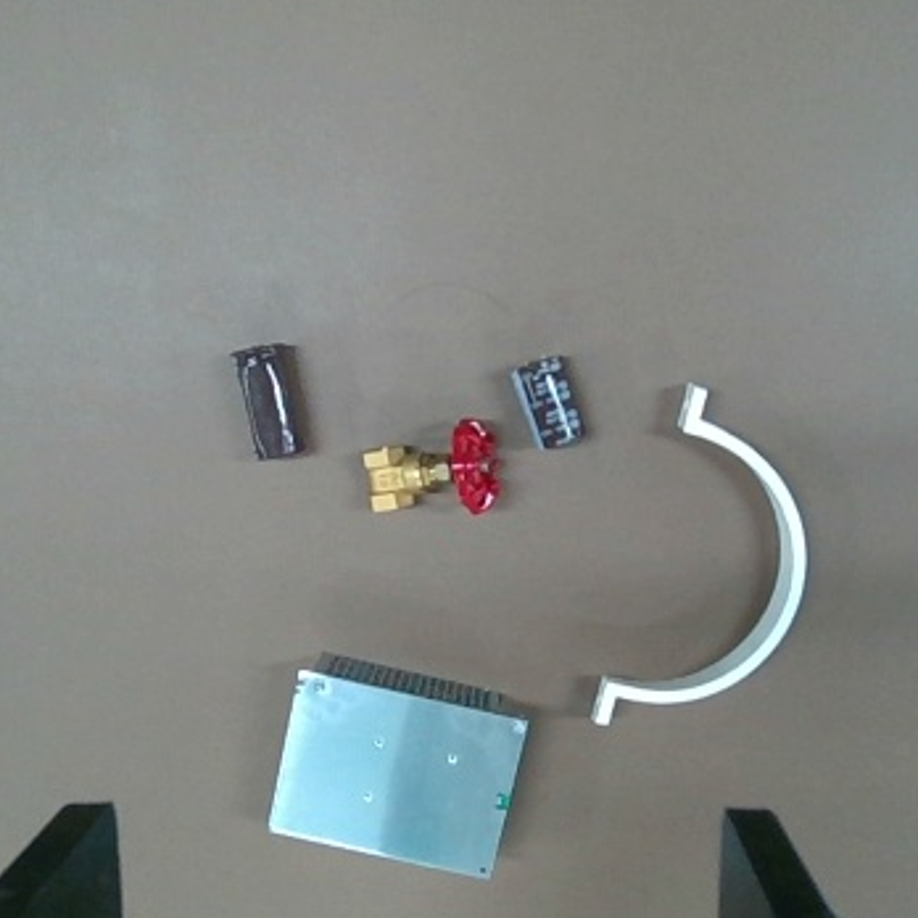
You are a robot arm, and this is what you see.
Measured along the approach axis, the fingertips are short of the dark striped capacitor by 39.8 cm.
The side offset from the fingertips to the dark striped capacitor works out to 4.7 cm right.
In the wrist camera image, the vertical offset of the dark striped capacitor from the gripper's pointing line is 7.0 cm up.
